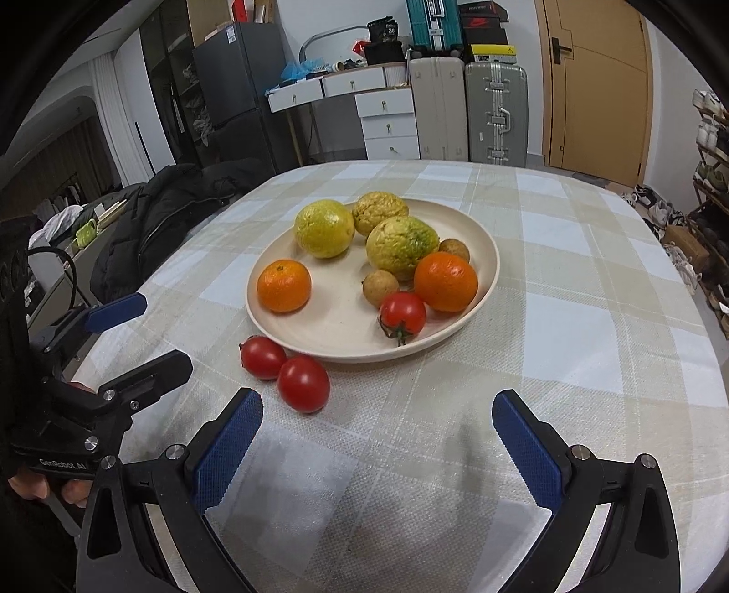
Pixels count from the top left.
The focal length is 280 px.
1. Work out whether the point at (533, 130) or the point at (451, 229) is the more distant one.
the point at (533, 130)
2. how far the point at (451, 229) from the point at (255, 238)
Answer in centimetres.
about 25.2cm
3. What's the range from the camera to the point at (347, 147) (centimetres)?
about 272.1cm
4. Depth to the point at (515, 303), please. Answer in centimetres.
about 20.2cm
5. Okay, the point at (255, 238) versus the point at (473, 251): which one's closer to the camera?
the point at (473, 251)
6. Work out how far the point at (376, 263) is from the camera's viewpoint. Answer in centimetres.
about 21.2cm
